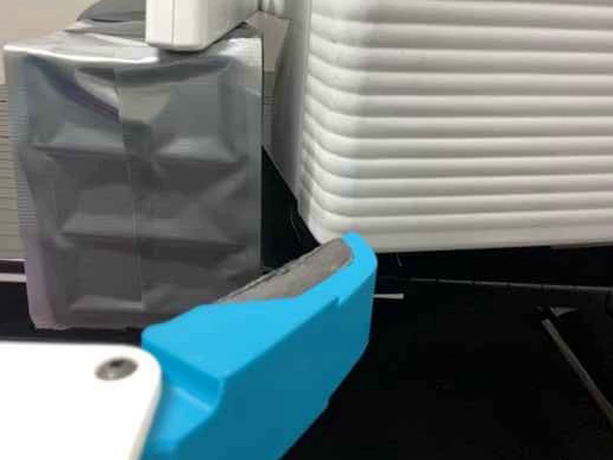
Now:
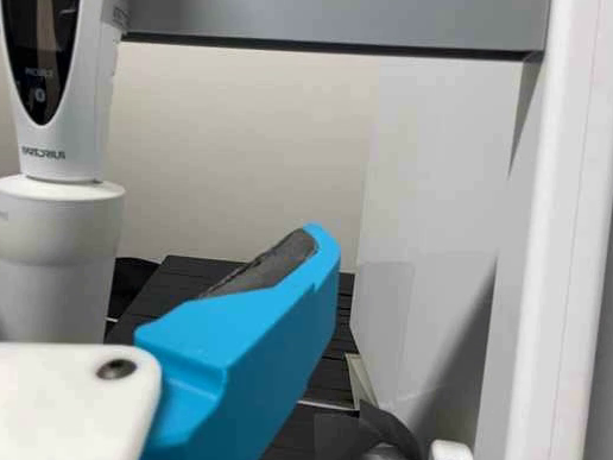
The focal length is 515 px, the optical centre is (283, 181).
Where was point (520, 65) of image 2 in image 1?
out of view
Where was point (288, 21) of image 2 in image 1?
out of view
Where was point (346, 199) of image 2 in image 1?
hidden
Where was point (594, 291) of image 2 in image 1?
out of view
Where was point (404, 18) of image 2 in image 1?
out of view
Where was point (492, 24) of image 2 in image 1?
out of view
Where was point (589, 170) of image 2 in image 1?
out of view
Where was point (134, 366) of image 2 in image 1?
on the gripper
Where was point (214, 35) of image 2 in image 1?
out of view
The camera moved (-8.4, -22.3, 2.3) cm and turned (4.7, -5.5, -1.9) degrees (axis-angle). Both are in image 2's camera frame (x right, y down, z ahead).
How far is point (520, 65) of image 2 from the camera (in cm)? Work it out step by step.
Same point in image 1: out of view, so can't triangulate
Depth by eye ≈ 16.8 cm
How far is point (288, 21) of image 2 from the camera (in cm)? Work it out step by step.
Same point in image 1: out of view, so can't triangulate
Depth by eye ≈ 16.2 cm
